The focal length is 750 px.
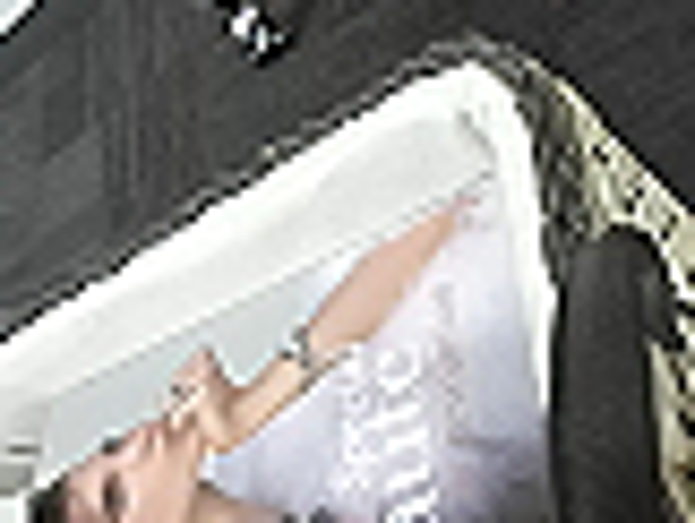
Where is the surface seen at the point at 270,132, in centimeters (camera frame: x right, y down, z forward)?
(-12.1, -21.0, 124.9)

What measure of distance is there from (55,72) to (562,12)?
127.1cm

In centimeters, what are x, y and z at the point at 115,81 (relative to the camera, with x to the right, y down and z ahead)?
(-46.1, -36.7, 159.7)

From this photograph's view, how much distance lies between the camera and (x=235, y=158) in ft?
4.268

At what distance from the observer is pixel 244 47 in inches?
48.18

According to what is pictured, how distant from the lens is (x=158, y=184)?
1.433 meters

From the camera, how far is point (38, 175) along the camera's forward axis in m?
1.755

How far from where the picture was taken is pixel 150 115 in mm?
1490

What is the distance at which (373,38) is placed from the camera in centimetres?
111.8

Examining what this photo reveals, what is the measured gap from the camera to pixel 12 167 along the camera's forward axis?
1.851 meters

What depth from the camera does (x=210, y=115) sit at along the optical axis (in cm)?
136.3

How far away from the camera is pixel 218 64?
53.82 inches

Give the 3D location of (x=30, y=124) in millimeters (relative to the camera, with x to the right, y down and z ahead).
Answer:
(-713, -315, 1826)
